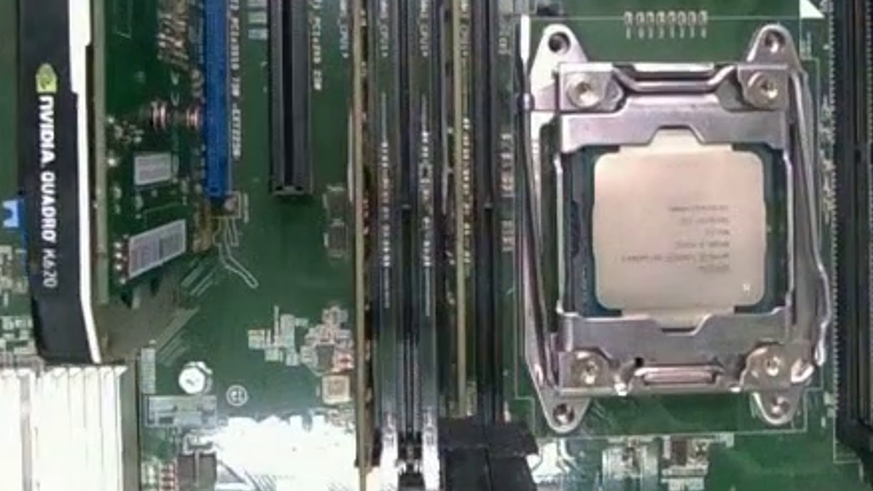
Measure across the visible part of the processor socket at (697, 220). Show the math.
Physical size ≈ 7.5 cm
Edges: (524, 225), (821, 217)
Size in pixels = √((821 - 524)² + (225 - 217)²) = 297 px
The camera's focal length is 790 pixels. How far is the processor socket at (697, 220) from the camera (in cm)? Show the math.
Distance from the camera = focal length × physical size / size in pixels = 790 × 7.5 / 297 = 19.9 cm
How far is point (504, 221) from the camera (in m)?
0.20
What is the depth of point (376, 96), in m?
0.20
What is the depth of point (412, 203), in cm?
19.8
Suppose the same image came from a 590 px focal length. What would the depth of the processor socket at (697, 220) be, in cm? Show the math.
Distance from the camera = focal length × physical size / size in pixels = 590 × 7.5 / 297 = 14.9 cm
